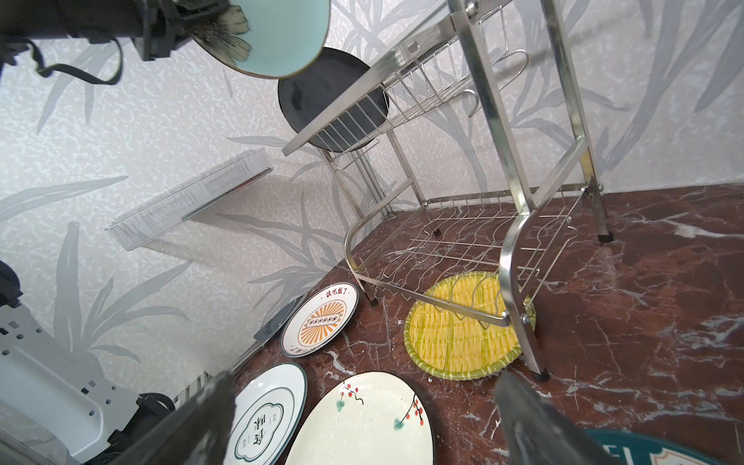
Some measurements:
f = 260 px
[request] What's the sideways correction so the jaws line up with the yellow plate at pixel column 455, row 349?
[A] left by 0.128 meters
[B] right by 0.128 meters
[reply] [B] right by 0.128 meters
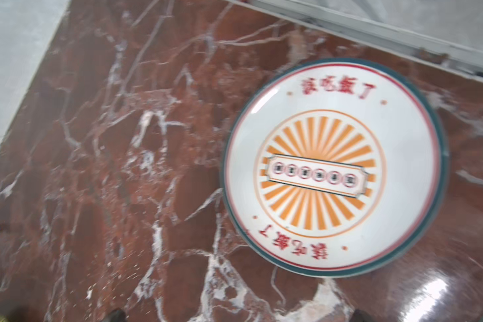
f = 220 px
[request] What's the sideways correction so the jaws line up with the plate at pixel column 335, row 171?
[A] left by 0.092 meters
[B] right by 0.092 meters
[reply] [B] right by 0.092 meters
